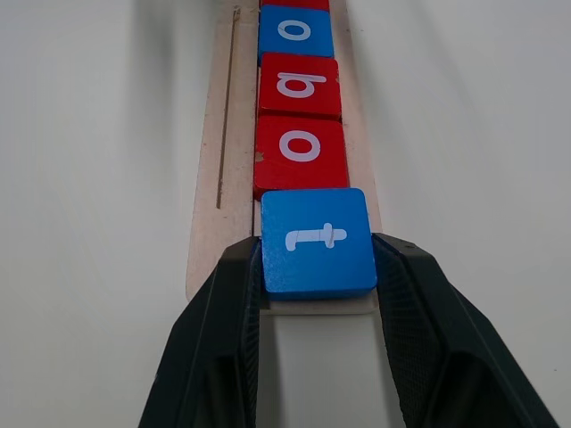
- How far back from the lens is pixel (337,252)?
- The depth of pixel (337,252) is 9.2 centimetres.
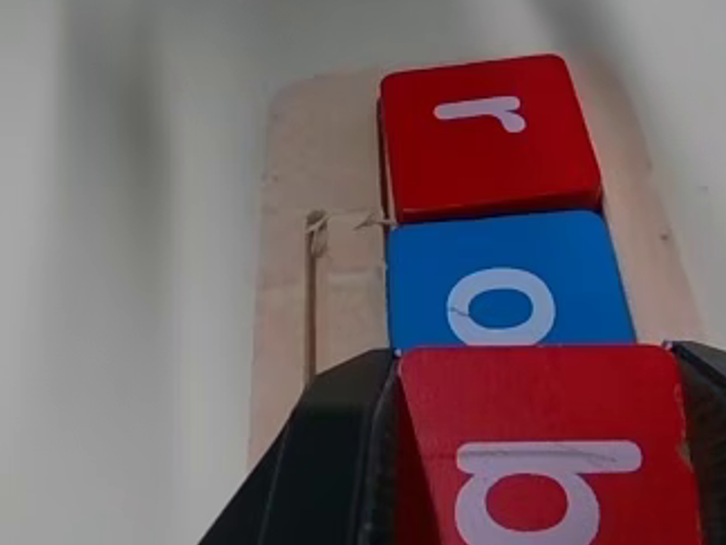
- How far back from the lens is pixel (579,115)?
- The depth of pixel (579,115) is 11.7 centimetres.
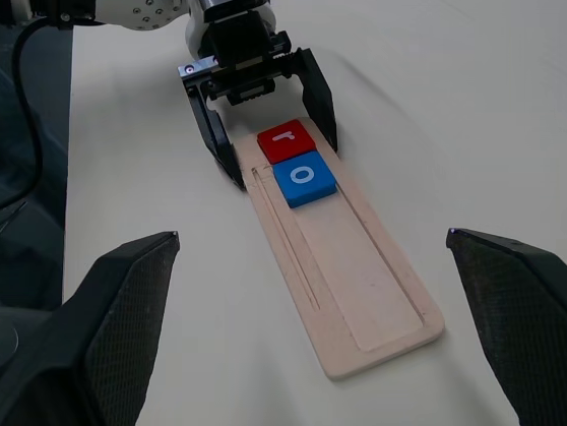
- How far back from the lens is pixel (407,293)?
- The depth of pixel (407,293) is 19.6 centimetres.
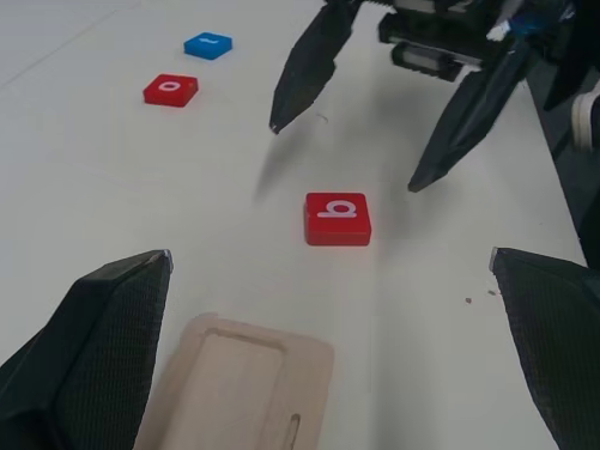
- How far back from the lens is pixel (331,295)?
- The depth of pixel (331,295) is 21.2 centimetres.
